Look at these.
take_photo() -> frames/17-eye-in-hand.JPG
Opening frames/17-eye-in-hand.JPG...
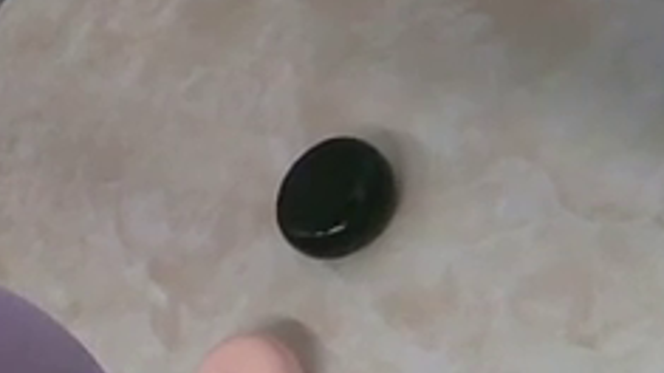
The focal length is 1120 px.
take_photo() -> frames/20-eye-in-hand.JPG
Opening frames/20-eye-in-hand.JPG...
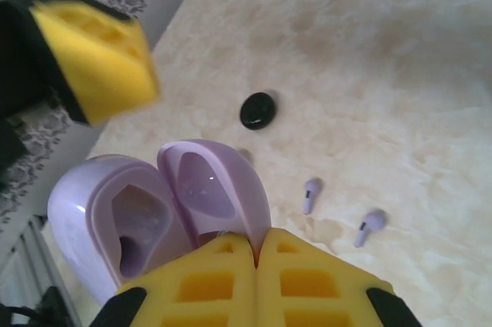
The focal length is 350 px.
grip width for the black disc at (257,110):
4.8 cm
